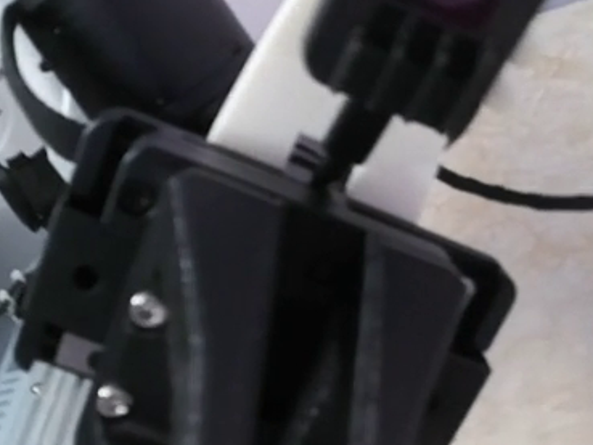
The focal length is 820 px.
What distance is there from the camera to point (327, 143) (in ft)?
0.583

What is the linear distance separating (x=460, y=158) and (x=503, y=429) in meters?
0.229

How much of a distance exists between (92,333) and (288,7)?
0.084m

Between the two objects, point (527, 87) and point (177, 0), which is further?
point (527, 87)

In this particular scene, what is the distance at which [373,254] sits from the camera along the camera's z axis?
0.153m

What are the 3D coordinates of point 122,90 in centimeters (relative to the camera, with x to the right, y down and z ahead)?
(-4.9, -3.7, 22.8)

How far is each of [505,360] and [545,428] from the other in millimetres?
49

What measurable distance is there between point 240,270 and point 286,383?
4.5 cm

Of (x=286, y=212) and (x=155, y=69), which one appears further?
(x=155, y=69)

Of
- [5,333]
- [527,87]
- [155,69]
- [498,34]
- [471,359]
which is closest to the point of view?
[498,34]

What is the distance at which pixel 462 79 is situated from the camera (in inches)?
5.82

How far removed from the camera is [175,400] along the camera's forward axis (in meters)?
0.119

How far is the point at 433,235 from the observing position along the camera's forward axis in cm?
19.0

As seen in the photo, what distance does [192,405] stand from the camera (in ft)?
0.373

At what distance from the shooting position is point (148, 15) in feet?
0.736

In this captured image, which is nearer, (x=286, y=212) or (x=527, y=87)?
(x=286, y=212)

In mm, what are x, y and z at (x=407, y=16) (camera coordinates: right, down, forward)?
(20, -36, 142)

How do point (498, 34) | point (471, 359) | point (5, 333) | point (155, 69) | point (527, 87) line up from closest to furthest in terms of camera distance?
point (498, 34)
point (471, 359)
point (155, 69)
point (527, 87)
point (5, 333)

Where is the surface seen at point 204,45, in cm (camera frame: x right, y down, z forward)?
(-2.6, -5.1, 23.2)

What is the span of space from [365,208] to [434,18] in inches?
2.21

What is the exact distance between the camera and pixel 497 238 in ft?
1.541

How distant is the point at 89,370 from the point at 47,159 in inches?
13.75

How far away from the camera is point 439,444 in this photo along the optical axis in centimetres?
19.3
